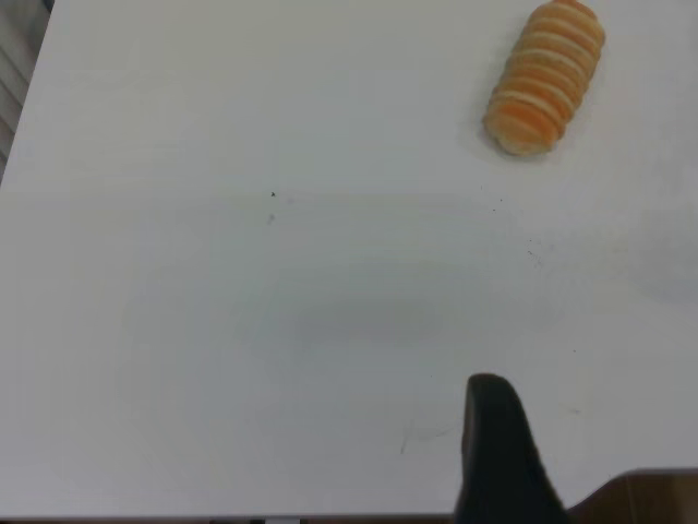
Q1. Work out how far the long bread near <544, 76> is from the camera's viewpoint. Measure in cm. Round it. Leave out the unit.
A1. 50

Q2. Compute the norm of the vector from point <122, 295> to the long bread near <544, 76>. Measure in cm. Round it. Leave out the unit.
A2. 35

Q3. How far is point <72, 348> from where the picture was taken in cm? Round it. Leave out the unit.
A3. 46

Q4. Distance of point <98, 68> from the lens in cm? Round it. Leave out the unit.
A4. 57

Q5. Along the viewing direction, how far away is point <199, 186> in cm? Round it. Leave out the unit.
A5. 52

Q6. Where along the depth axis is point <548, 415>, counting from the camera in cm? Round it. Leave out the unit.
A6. 43

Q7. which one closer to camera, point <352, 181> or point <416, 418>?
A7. point <416, 418>

